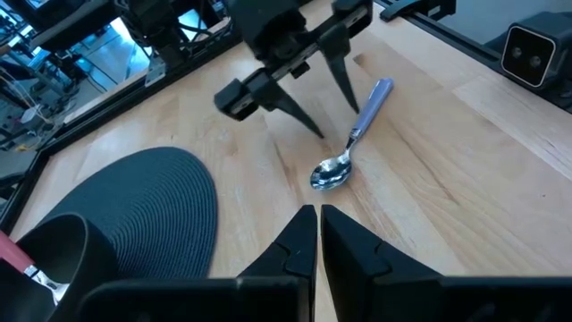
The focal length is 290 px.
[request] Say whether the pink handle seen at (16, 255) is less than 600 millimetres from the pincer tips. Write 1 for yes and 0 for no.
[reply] 1
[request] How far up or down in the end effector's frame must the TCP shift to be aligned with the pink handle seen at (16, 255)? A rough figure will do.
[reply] down by 13 centimetres
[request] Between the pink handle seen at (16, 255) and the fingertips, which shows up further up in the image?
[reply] the fingertips
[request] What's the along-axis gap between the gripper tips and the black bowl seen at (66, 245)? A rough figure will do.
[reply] 16 centimetres
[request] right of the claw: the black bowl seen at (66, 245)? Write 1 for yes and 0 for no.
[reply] 0
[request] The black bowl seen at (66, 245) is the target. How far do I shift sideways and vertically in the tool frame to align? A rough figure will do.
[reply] left by 25 centimetres, down by 13 centimetres
